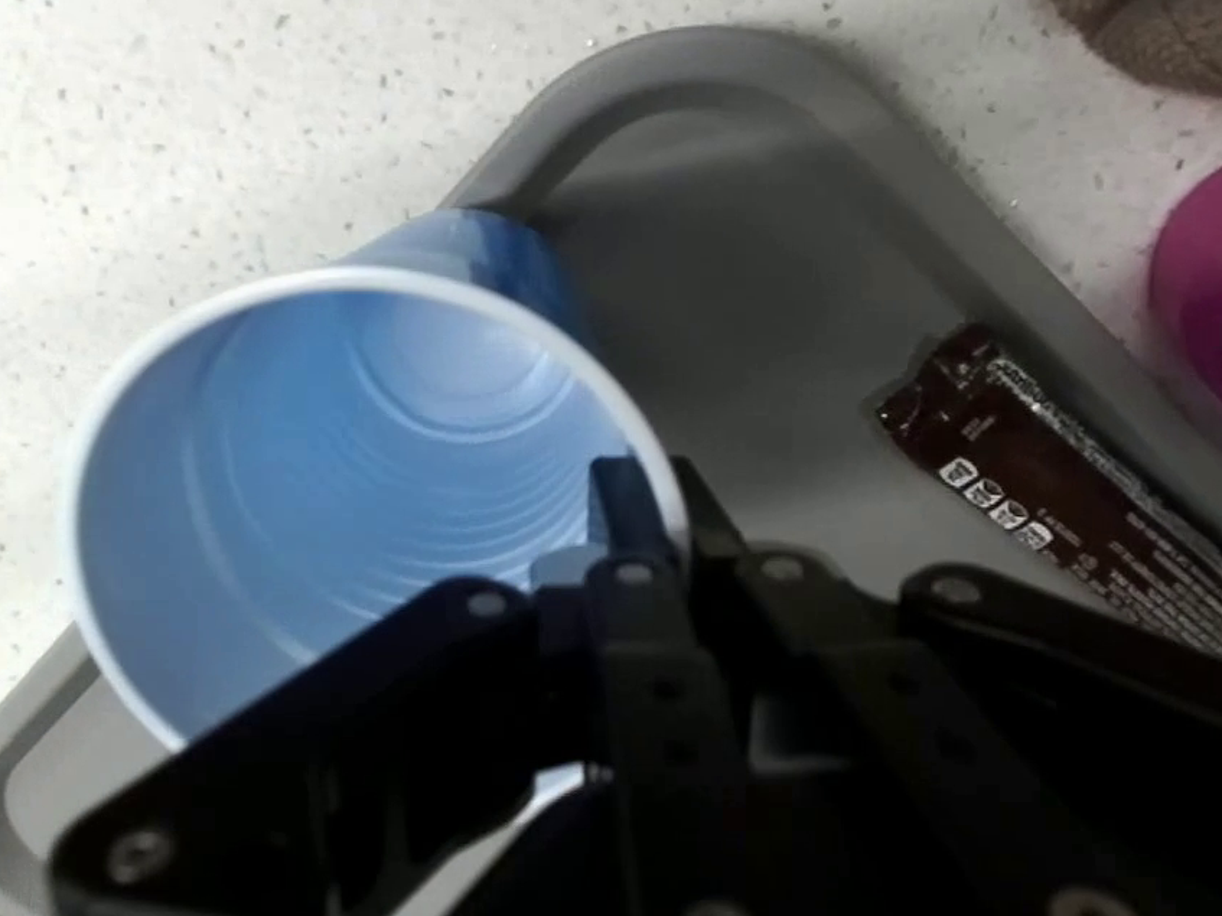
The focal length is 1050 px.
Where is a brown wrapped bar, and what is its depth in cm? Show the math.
Pixel: (1082, 494)
Edge pixels: (1044, 557), (1127, 465)
Span in the image = sqrt((1127 - 1044)^2 + (557 - 465)^2) = 124 px
Actual span ≈ 3.1 cm
Distance from the camera = focal length * actual span / span in the image = 1050 * 3.1 / 124 = 26.2 cm
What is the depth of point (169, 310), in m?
0.304
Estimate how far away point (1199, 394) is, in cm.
27.4
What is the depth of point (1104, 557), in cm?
26.7
